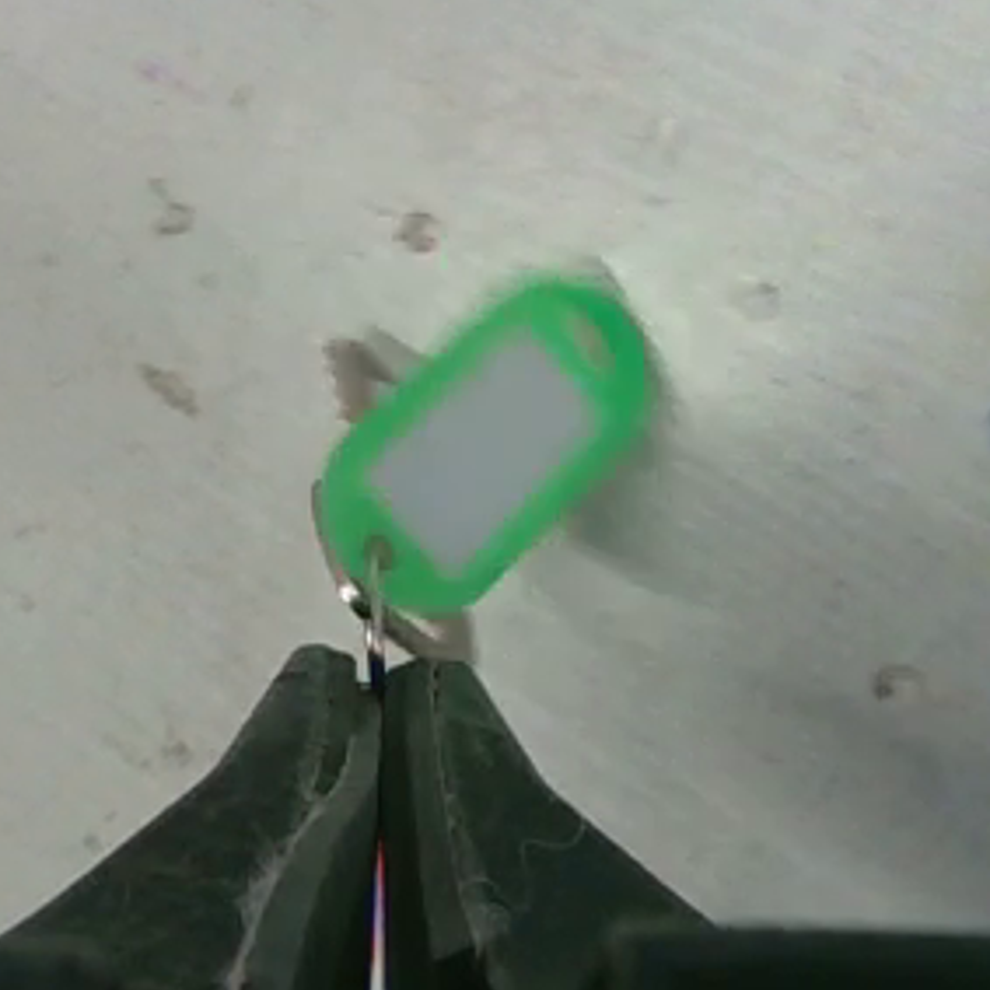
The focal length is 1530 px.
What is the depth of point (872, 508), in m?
0.169
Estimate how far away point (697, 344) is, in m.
0.174
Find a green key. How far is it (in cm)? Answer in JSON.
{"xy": [477, 456], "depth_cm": 17.1}
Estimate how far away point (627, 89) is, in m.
0.172
